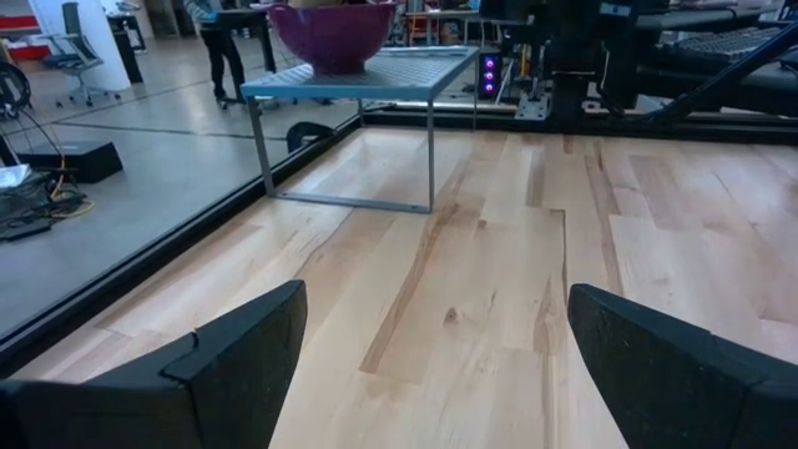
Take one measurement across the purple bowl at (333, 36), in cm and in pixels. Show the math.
Actual size ≈ 13.9 cm
Opposite edges: (282, 39), (386, 37)
Apparent size = √((386 − 282)² + (39 − 37)²) = 104 px
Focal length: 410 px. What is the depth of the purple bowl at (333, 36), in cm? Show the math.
Depth = focal length × actual size / apparent size = 410 × 13.9 / 104 = 54.8 cm
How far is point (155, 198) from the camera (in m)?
2.081
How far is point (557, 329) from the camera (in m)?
0.379
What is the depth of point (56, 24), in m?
3.265
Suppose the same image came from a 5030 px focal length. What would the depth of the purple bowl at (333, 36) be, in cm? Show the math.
Depth = focal length × actual size / apparent size = 5030 × 13.9 / 104 = 672.3 cm
